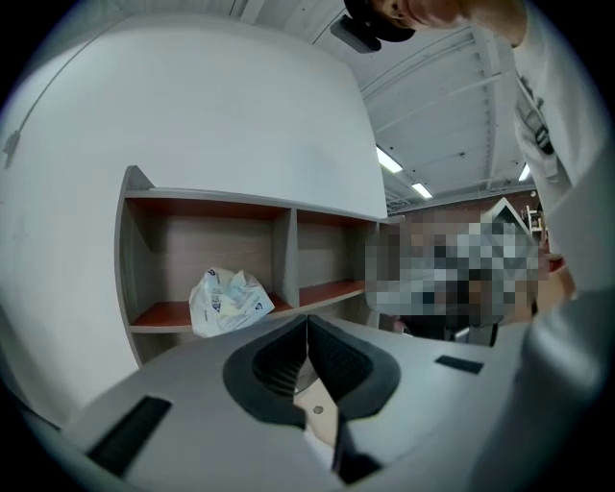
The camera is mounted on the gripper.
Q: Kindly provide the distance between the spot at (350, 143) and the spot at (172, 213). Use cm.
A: 75.5 cm
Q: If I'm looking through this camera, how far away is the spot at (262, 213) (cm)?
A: 32.2 cm
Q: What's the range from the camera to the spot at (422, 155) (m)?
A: 1.997 m
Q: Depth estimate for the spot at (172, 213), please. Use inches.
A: 10.0 in
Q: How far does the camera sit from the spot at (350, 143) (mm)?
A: 609 mm
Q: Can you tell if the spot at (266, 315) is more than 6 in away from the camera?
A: Yes
